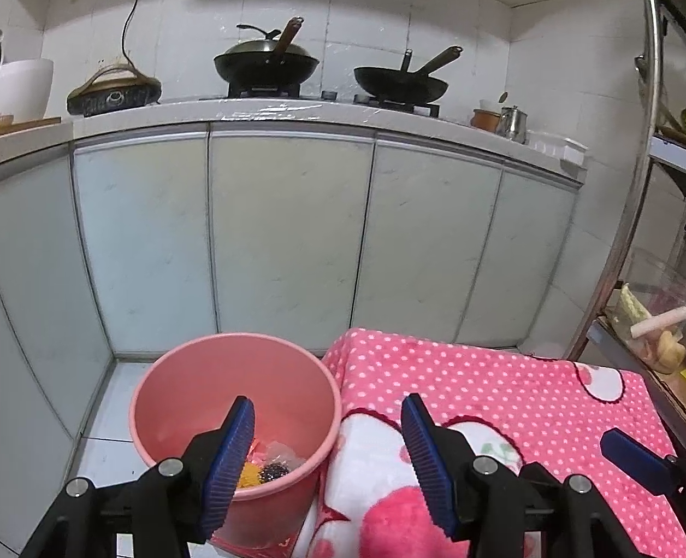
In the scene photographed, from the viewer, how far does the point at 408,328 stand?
1070 millimetres

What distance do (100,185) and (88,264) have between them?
233 mm

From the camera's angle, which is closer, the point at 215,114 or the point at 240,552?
the point at 240,552

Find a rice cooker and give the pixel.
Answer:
(0,83)

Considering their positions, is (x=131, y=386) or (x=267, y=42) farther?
(x=131, y=386)

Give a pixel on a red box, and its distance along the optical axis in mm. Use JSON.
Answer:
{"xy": [269, 553], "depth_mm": 335}

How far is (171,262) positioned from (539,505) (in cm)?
90.4

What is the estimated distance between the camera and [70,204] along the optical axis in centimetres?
62.9

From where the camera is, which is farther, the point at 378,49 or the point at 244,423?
the point at 378,49

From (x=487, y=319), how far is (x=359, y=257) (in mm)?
559

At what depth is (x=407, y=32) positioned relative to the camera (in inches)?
43.54

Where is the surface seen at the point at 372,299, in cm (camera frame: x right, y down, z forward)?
(8.8, 5.9, 98.9)

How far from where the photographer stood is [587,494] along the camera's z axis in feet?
0.176

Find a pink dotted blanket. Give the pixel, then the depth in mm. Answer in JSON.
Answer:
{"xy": [497, 384], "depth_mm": 378}

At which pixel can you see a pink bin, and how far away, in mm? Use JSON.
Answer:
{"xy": [180, 384], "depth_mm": 361}

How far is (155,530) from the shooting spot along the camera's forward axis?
0.153 ft

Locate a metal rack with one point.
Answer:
[633, 220]

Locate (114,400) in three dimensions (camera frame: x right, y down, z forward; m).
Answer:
(-0.671, 0.340, 0.774)

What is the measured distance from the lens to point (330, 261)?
90.5 centimetres

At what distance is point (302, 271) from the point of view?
0.900 m

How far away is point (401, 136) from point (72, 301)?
937 millimetres

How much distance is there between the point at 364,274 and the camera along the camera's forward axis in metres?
0.942
